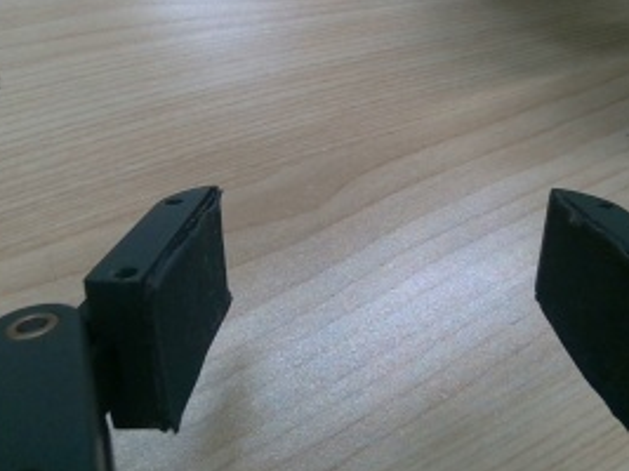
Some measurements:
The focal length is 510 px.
From where the picture was taken, the point at (262, 57) is about 19.2 cm away.
From where the picture was taken, the point at (547, 104) is about 18.7 cm away.
As for the point at (257, 352) and the point at (173, 307), the farther away is the point at (257, 352).
